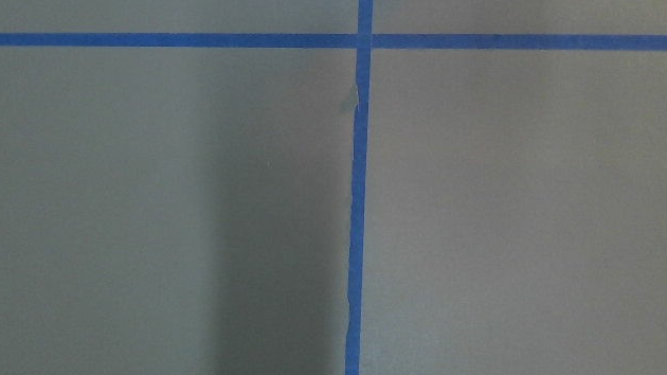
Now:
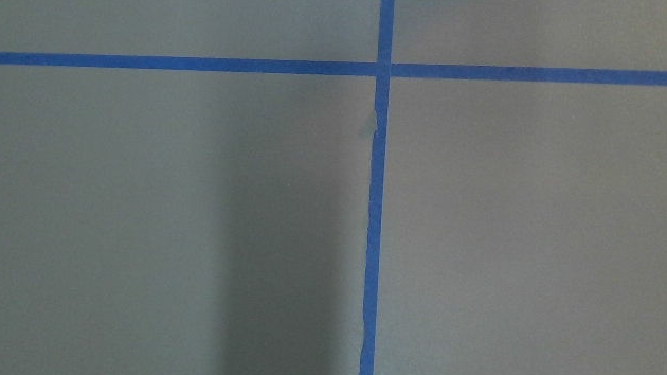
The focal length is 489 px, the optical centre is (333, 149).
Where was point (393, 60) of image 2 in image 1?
[374, 31]
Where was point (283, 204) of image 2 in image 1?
[263, 185]
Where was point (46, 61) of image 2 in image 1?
[16, 42]
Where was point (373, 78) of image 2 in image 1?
[353, 50]
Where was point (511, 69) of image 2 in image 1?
[499, 37]
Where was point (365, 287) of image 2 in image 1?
[350, 269]
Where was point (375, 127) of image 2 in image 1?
[357, 102]
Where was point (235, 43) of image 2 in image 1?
[209, 18]
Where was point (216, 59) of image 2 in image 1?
[190, 35]
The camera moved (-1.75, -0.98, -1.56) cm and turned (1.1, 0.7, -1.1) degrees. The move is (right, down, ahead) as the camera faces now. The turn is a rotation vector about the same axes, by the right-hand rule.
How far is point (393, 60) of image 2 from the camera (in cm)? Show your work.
Match in image 1: (374, 31)
Lens distortion: small
Corrected for the turn = (374, 31) rotated by (-1.1, -0.7, 1.1) degrees = (370, 42)
Disparity in x = 370 − 393 = -23 px
Pixels from centre = 370 − 333 = 37 px
Depth = (focal length × move right − pixels from centre × move ahead) / disparity = (489 × (-1.75) − 37 × (-1.56)) / (-23) = (-855.75 − (-57.72)) / (-23) = -798.03 / (-23) = 34.7 cm
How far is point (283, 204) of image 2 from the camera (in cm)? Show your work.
Match in image 1: (263, 185)
Lens distortion: small
Corrected for the turn = (263, 185) rotated by (-1.1, -0.7, 1.1) degrees = (256, 193)
Disparity in x = 256 − 283 = -27 px
Pixels from centre = 256 − 333 = -77 px
Depth = (focal length × move right − pixels from centre × move ahead) / disparity = (489 × (-1.75) − (-77) × (-1.56)) / (-27) = (-855.75 − 120.12) / (-27) = -975.87 / (-27) = 36.1 cm
